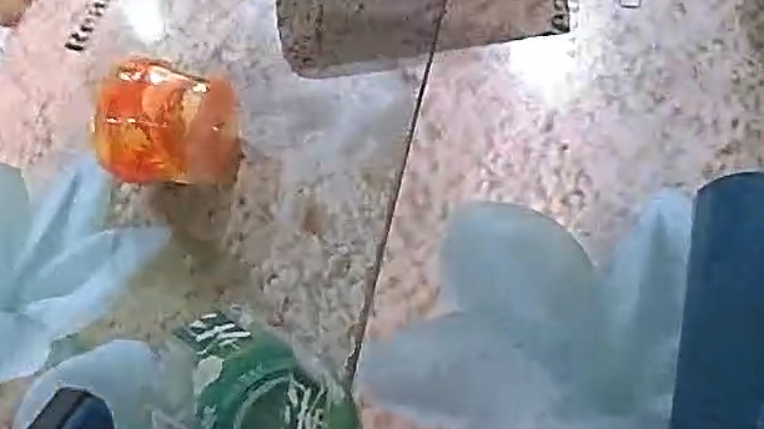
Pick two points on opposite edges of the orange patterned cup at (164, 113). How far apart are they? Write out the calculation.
True size ≈ 5.8 cm
Edges: (163, 180), (166, 63)
Size in pixels = √((166 - 163)² + (180 - 63)²) = 117 px
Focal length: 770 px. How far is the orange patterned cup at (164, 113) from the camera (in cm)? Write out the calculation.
Depth = focal length · true size / size in pixels = 770 · 5.8 / 117 = 38.2 cm
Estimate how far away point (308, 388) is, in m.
0.258
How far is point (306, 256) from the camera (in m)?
0.359
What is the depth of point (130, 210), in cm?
39.2
